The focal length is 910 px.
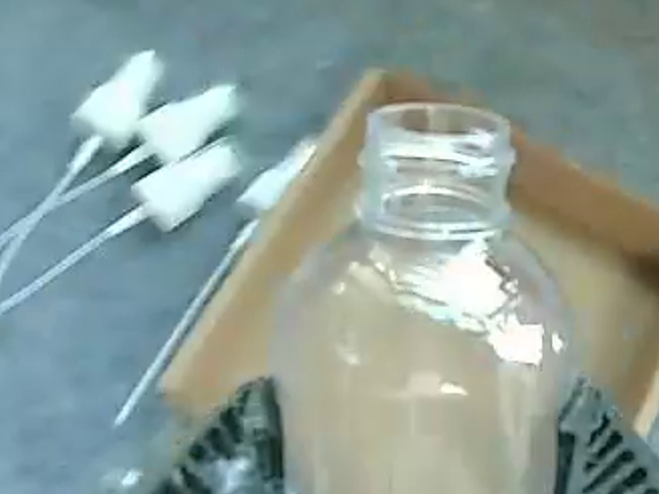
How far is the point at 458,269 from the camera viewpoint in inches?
4.20

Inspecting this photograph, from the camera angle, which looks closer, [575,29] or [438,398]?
[438,398]

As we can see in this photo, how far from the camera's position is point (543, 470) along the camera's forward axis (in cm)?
11.2

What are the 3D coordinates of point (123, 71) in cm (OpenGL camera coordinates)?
(-8.3, 7.2, -38.6)

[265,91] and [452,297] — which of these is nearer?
[452,297]

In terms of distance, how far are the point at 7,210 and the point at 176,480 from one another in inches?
11.92

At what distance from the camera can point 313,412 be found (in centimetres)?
11.5

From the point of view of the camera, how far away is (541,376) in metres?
0.109

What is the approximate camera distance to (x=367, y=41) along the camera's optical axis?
408 millimetres

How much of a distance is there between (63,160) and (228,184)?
67 millimetres

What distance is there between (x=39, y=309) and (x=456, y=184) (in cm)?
29.4

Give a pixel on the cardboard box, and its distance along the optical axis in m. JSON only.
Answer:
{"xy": [655, 285], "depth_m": 0.363}

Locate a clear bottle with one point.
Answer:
(412, 345)

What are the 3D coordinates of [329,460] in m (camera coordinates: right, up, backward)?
(0.000, -0.027, -0.114)

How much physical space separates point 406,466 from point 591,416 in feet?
0.081

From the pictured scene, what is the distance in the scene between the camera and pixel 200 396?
0.331 metres

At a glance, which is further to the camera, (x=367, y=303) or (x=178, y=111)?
(x=178, y=111)

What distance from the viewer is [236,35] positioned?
41.0 cm

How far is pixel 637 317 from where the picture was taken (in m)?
0.359
